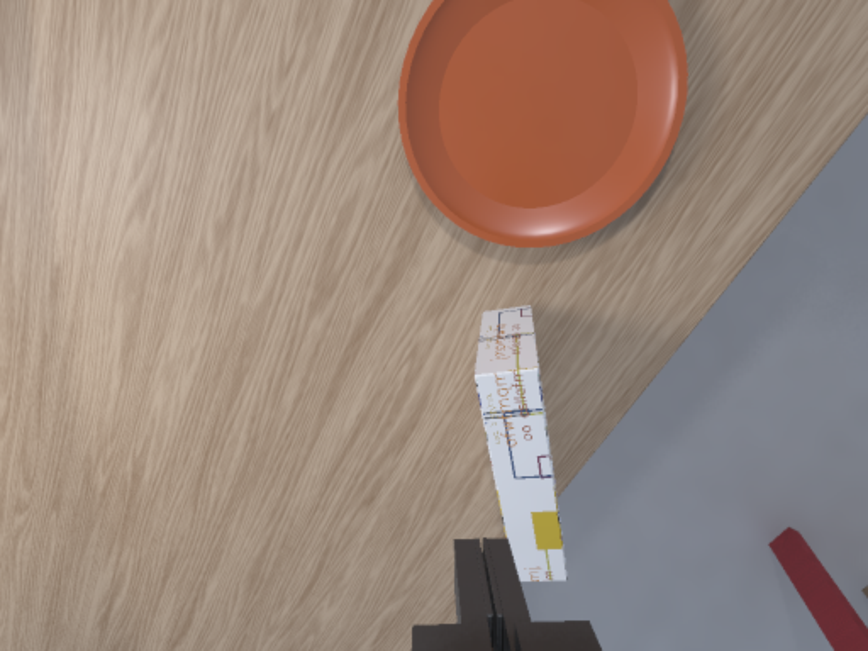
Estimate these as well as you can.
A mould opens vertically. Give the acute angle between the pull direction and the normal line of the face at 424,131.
About 25 deg
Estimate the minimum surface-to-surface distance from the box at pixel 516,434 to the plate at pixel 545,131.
About 40 mm
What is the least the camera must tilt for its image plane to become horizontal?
About 24 deg
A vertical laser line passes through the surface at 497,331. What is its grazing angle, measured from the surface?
About 0 deg
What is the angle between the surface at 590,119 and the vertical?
About 90 deg
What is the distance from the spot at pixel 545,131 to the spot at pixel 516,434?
About 166 mm
